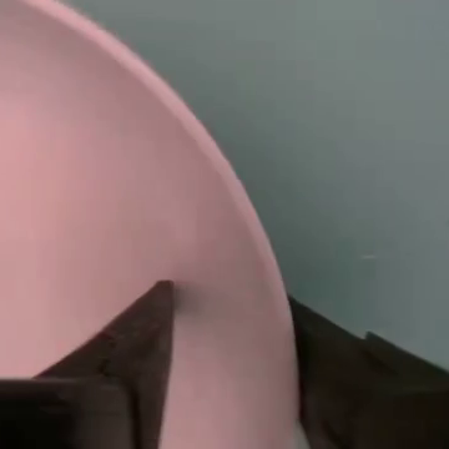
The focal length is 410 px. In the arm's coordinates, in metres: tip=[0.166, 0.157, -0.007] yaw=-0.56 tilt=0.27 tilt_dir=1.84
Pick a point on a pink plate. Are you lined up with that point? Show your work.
Pink plate: pixel (8, 185)
Spot straight below the gripper: (217, 294)
Gap right in the picture ~ -0.054 m
Gap up in the picture ~ 0.028 m
Picture right, in the arm's axes = (cos(yaw), sin(yaw)) = (cos(-0.56), sin(-0.56)) = (0.847, -0.531)
Picture up, in the arm's axes = (-sin(yaw), cos(yaw)) = (0.531, 0.847)
Move = gap right * picture right + gap up * picture up = -0.054 * (0.847, -0.531) + 0.028 * (0.531, 0.847) = (-0.031, 0.052) m
Target = tip + move = (0.166, 0.157) + (-0.031, 0.052) = (0.135, 0.209) m
Distance to move = sqrt((-0.031)**2 + 0.052**2) = 0.061 m
Lined up (within 0.02 m)? 0.061 >= 0.02, so no
